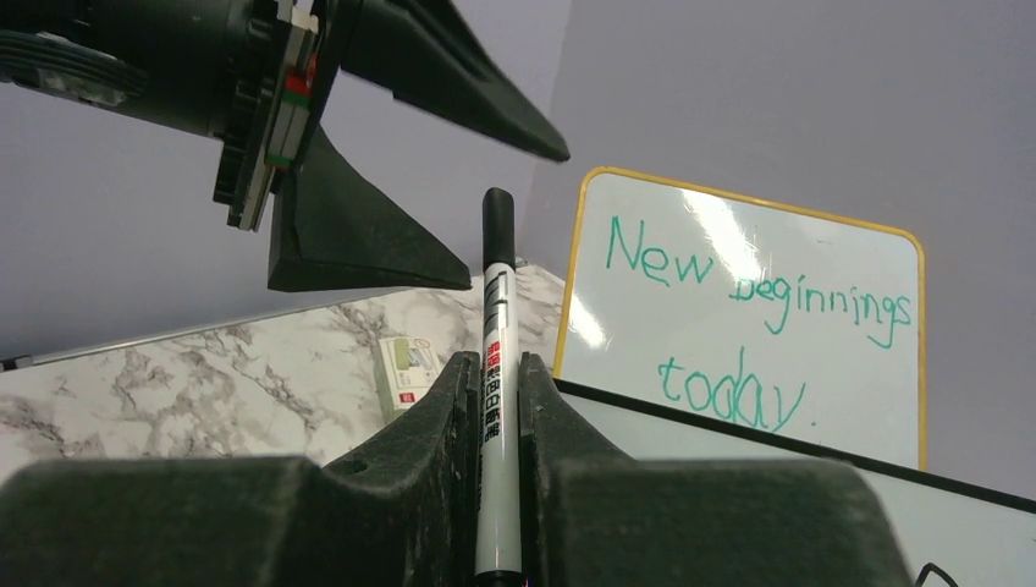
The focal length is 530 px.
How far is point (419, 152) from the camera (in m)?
0.685
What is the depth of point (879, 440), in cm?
47.1
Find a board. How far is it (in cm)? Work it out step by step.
Location: (743, 312)
Opposite edges: (568, 274), (924, 352)
Apparent size = √((924 − 568)² + (352 − 274)²) = 364 px
True size ≈ 34.5 cm
Depth = focal length × true size / apparent size = 530 × 34.5 / 364 = 50.2 cm
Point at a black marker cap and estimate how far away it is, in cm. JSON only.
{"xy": [497, 202], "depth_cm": 19.0}
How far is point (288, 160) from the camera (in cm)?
15.8
